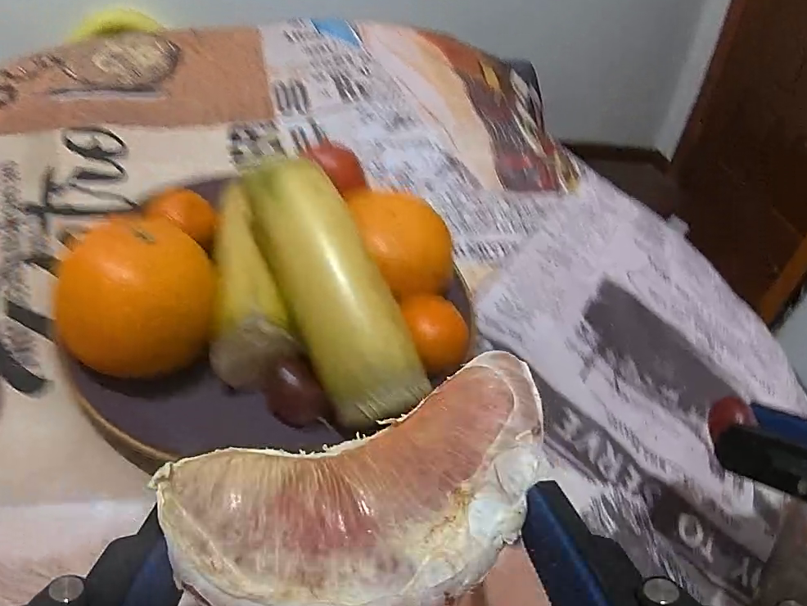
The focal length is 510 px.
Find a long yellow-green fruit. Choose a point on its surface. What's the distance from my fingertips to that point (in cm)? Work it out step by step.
Where the fingertips would meet: at (365, 487), depth ≈ 13.1 cm
Long yellow-green fruit: at (349, 320), depth ≈ 17.5 cm
Forward = object depth − fingertip depth = 17.5 − 13.1 = 4.4 cm
Right of the fingertips ≈ -0.6 cm
Down from the fingertips ≈ -4.7 cm
Distance = √(forward² + right² + down²) = √(4.4² + (-0.6)² + (-4.7)²) = 6.5 cm
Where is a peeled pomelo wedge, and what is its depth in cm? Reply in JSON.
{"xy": [349, 542], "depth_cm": 9.5}
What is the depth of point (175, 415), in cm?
18.1
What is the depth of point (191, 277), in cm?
17.5
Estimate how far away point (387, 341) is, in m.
0.175
